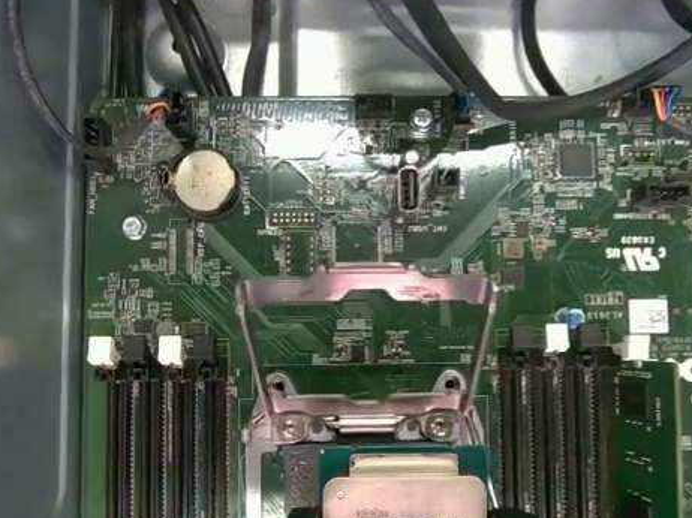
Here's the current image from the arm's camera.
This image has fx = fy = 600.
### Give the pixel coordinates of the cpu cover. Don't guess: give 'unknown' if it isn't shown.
367,283

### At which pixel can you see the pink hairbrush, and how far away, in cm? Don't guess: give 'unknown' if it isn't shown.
unknown

